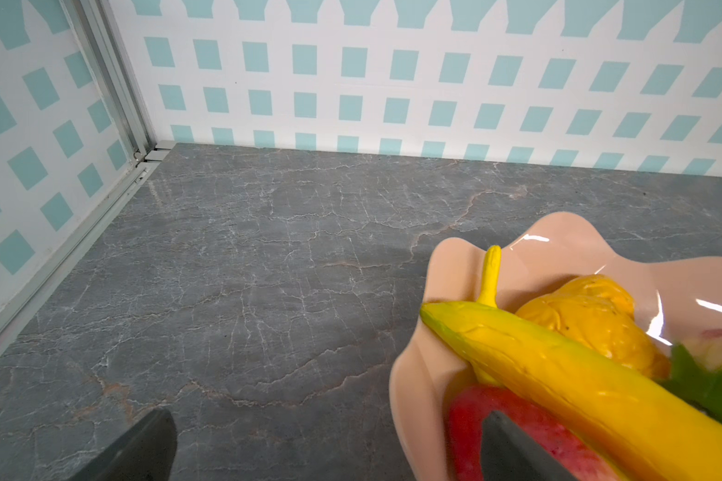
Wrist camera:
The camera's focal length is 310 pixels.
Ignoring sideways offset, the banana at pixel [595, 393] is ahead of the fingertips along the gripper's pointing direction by 22mm.
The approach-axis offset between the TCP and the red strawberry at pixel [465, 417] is 34mm.
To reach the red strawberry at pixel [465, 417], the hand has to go right.
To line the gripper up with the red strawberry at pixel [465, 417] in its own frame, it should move 66mm to the right and 40mm down.
